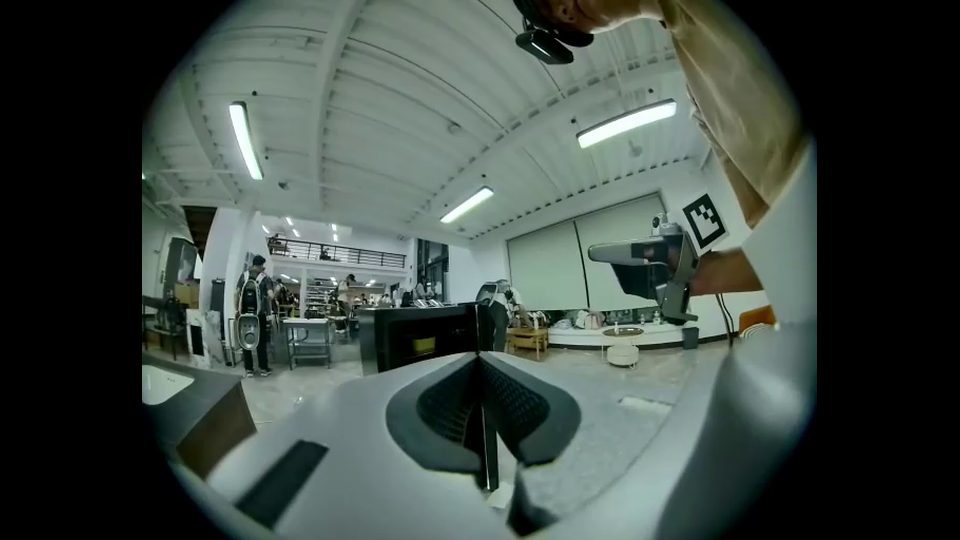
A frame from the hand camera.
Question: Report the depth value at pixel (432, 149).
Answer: 5.5 ft.

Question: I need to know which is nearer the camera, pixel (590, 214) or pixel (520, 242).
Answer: Pixel (590, 214).

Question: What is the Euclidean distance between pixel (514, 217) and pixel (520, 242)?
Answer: 2.0 ft.

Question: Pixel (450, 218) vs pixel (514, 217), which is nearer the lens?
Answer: Pixel (450, 218).

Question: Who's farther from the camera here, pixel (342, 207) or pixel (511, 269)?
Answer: Pixel (511, 269).

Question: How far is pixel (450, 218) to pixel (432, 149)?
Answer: 4.1 ft.

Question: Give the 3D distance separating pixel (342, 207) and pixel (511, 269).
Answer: 12.9 ft.

